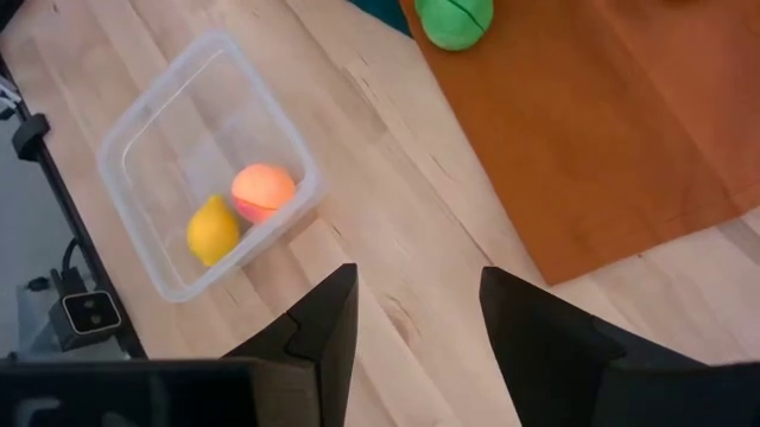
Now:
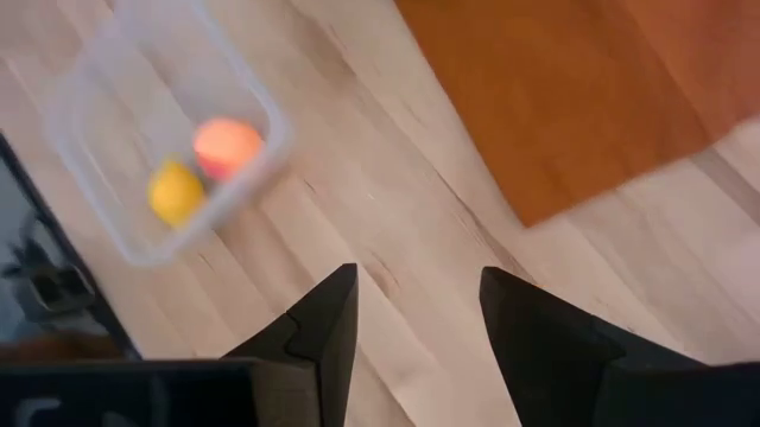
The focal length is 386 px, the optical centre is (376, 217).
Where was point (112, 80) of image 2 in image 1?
[161, 122]
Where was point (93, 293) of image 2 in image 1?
[120, 318]
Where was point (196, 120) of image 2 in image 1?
[236, 165]
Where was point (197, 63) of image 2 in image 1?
[240, 111]
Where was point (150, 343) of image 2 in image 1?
hidden
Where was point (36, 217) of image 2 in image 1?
[75, 242]
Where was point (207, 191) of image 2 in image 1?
[241, 232]
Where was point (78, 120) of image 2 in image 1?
[127, 157]
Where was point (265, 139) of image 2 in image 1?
[298, 184]
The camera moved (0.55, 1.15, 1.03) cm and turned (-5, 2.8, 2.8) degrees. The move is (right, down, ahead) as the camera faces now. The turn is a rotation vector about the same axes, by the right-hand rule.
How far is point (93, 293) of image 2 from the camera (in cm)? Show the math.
Same point in image 1: (120, 318)
Lens distortion: small
With the camera's turn undone = (120, 318) rotated by (5, -2.8, -2.8) degrees = (102, 298)
Disparity in x = 102 - 93 = 9 px, too small to triangulate
Estimated depth ≈ 37.9 cm
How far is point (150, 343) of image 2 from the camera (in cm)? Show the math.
Same point in image 1: hidden, so can't triangulate
Estimated depth ≈ 37.4 cm
